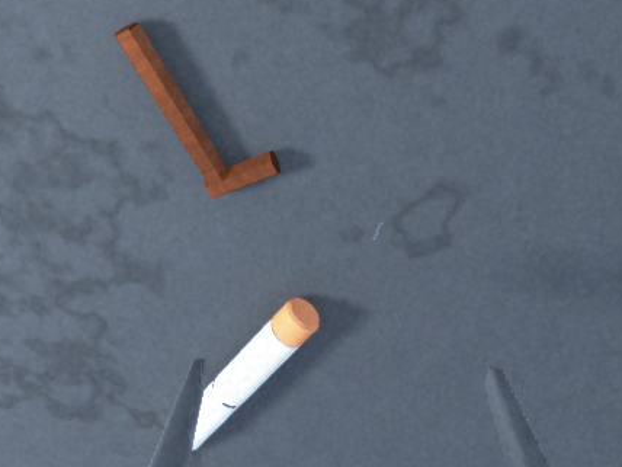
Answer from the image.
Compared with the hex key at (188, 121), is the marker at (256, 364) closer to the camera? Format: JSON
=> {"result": false}
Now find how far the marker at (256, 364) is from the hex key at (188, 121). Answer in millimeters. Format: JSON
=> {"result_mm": 89}
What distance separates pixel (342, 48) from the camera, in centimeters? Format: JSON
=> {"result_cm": 16}
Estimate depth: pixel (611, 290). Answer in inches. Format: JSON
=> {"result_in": 8}
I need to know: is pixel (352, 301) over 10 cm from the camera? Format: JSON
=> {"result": true}
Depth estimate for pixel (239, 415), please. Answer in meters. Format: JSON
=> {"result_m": 0.25}
